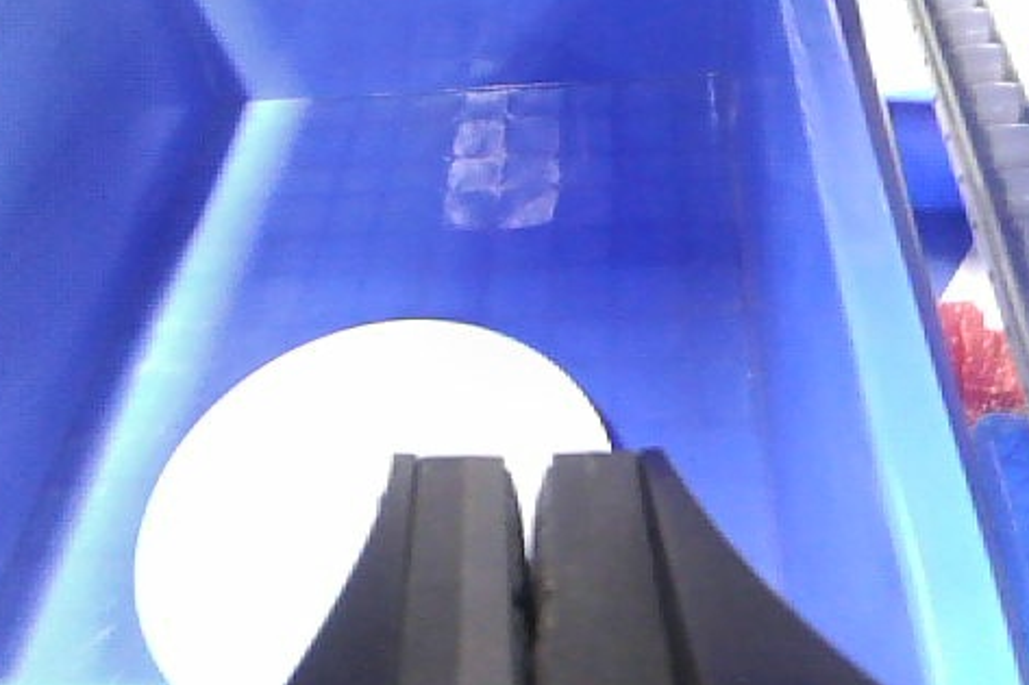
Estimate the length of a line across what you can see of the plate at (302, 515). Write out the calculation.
Actual size ≈ 17.6 cm
Edge pixels: (139, 622), (544, 359)
Apparent size = sqrt((544 - 139)^2 + (622 - 359)^2) = 483 px
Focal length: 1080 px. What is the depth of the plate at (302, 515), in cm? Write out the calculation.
Distance from the camera = focal length * actual size / apparent size = 1080 * 17.6 / 483 = 39.4 cm
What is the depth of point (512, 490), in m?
0.11
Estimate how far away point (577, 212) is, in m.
0.56
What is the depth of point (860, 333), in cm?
27.2
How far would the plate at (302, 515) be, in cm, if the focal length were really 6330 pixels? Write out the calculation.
Distance from the camera = focal length * actual size / apparent size = 6330 * 17.6 / 483 = 230.7 cm
